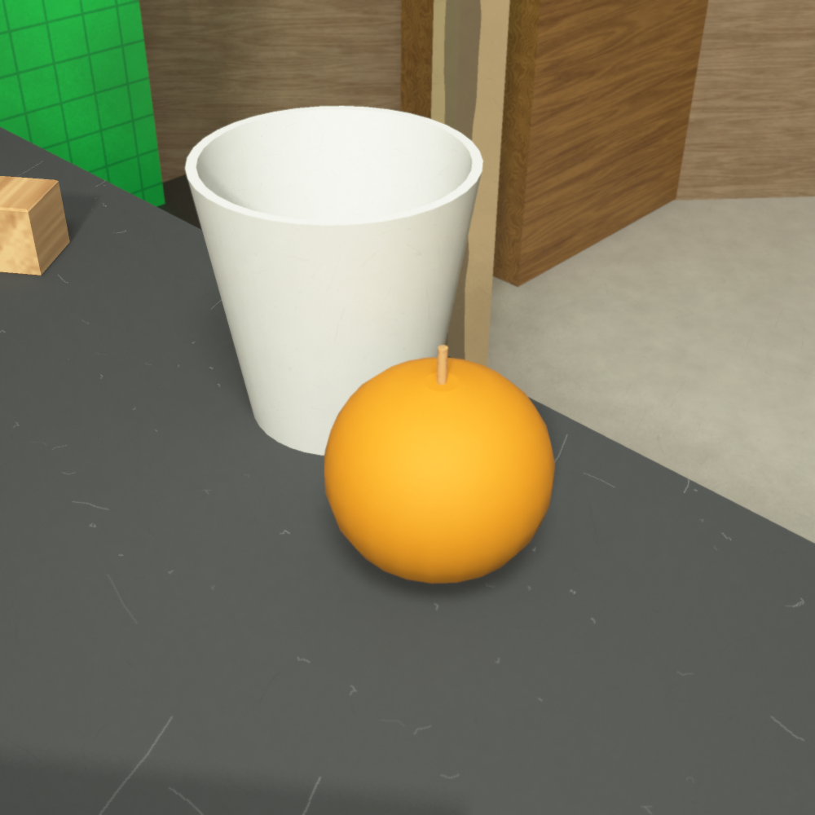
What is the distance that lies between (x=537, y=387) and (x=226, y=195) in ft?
5.362

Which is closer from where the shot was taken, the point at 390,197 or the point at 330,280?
the point at 330,280

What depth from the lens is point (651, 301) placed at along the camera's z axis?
7.206 feet

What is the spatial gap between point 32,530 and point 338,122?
0.514 feet

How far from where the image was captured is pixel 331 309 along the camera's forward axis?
0.303 m

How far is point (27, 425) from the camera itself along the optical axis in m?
0.356

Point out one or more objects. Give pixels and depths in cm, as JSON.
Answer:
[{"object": "cup", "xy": [332, 275], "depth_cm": 29.5}]

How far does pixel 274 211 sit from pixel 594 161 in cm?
198.8

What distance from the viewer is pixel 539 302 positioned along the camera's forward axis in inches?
86.20

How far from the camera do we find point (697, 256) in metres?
2.356

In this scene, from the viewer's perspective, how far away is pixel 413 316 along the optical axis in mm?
315

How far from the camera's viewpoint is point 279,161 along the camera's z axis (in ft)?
1.156

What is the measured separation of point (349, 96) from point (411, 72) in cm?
22.9

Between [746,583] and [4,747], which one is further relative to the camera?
[746,583]

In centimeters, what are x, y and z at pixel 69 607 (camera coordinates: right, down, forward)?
(-8.9, 5.3, 29.0)

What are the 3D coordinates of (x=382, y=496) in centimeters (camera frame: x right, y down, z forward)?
(-0.6, 2.2, 26.8)

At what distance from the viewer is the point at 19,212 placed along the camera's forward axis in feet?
1.376

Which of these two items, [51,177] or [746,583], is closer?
[746,583]
